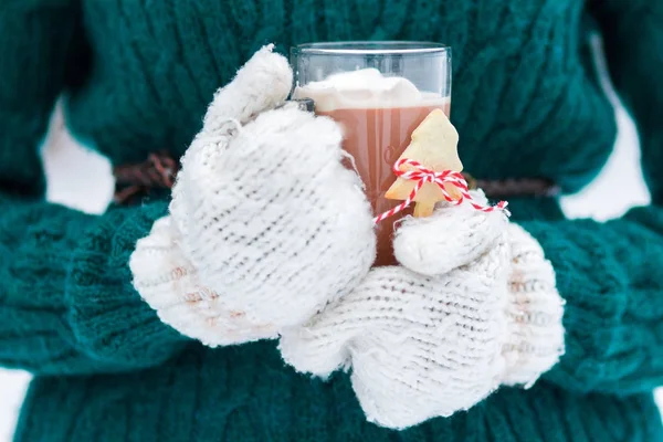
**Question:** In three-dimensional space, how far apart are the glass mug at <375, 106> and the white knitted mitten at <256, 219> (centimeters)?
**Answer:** about 8.5 centimeters

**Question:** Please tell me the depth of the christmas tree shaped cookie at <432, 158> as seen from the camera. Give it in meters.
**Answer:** about 0.513 meters

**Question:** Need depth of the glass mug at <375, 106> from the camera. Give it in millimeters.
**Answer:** about 511 millimeters

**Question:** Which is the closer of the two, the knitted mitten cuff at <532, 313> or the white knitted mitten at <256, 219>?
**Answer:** the white knitted mitten

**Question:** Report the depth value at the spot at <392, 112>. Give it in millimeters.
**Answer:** about 513 millimeters

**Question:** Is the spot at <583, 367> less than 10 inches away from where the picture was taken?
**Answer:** no

